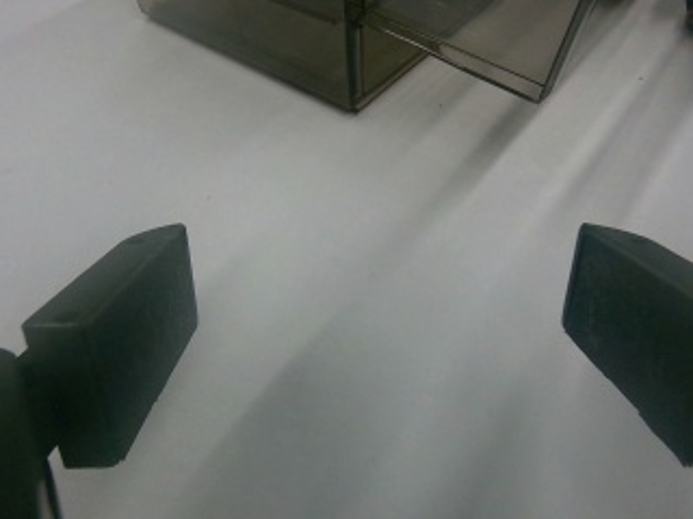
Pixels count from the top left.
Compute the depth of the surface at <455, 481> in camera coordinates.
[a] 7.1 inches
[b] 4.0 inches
b

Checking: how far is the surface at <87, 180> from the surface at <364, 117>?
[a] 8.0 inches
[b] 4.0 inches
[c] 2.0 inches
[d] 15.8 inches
b

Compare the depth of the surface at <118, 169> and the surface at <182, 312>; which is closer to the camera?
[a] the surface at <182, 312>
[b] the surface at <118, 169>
a

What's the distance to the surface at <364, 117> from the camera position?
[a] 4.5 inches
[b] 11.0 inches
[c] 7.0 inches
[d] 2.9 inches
c

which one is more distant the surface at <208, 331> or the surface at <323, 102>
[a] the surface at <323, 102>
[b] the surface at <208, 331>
a

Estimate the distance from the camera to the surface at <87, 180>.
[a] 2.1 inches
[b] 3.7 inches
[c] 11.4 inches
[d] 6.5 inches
d

